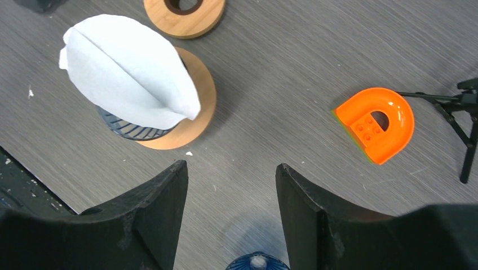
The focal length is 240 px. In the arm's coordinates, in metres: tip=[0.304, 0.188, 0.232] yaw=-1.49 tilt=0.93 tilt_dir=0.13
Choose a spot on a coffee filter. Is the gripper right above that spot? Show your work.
Coffee filter: at (127, 79)
Where the gripper would land: (242, 157)
Error right in the image ~ -0.081 m
Error up in the image ~ 0.064 m
Image right, in the arm's axes = (cos(yaw), sin(yaw)) = (cos(-1.49), sin(-1.49)) = (0.081, -0.997)
Image up, in the arm's axes = (-sin(yaw), cos(yaw)) = (0.997, 0.081)
Move = error right * image right + error up * image up = -0.081 * (0.081, -0.997) + 0.064 * (0.997, 0.081) = (0.057, 0.086) m
New position = tip + move = (0.304, 0.188) + (0.057, 0.086) = (0.361, 0.274) m
Length of the move = sqrt(0.057**2 + 0.086**2) = 0.103 m
Lined up (within 0.02 m)? 0.103 >= 0.02, so no
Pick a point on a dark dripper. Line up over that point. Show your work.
Dark dripper: at (127, 128)
Where the gripper would land: (242, 157)
Error right in the image ~ -0.107 m
Error up in the image ~ 0.031 m
Image right, in the arm's axes = (cos(yaw), sin(yaw)) = (cos(-1.49), sin(-1.49)) = (0.081, -0.997)
Image up, in the arm's axes = (-sin(yaw), cos(yaw)) = (0.997, 0.081)
Move = error right * image right + error up * image up = -0.107 * (0.081, -0.997) + 0.031 * (0.997, 0.081) = (0.022, 0.109) m
New position = tip + move = (0.304, 0.188) + (0.022, 0.109) = (0.326, 0.297) m
Length of the move = sqrt(0.022**2 + 0.109**2) = 0.111 m
Already lined up (within 0.02 m)? 0.111 >= 0.02, so no
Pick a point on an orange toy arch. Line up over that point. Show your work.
Orange toy arch: at (376, 124)
Where the gripper would land: (242, 157)
Error right in the image ~ 0.181 m
Error up in the image ~ 0.046 m
Image right, in the arm's axes = (cos(yaw), sin(yaw)) = (cos(-1.49), sin(-1.49)) = (0.081, -0.997)
Image up, in the arm's axes = (-sin(yaw), cos(yaw)) = (0.997, 0.081)
Move = error right * image right + error up * image up = 0.181 * (0.081, -0.997) + 0.046 * (0.997, 0.081) = (0.061, -0.177) m
New position = tip + move = (0.304, 0.188) + (0.061, -0.177) = (0.365, 0.011) m
Length of the move = sqrt(0.061**2 + (-0.177)**2) = 0.187 m
Already lined up (within 0.02 m)? 0.187 >= 0.02, so no
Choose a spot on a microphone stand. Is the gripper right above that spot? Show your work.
Microphone stand: at (469, 106)
Where the gripper would land: (242, 157)
Error right in the image ~ 0.273 m
Error up in the image ~ 0.063 m
Image right, in the arm's axes = (cos(yaw), sin(yaw)) = (cos(-1.49), sin(-1.49)) = (0.081, -0.997)
Image up, in the arm's axes = (-sin(yaw), cos(yaw)) = (0.997, 0.081)
Move = error right * image right + error up * image up = 0.273 * (0.081, -0.997) + 0.063 * (0.997, 0.081) = (0.085, -0.267) m
New position = tip + move = (0.304, 0.188) + (0.085, -0.267) = (0.389, -0.079) m
Length of the move = sqrt(0.085**2 + (-0.267)**2) = 0.280 m
Lined up (within 0.02 m)? 0.280 >= 0.02, so no
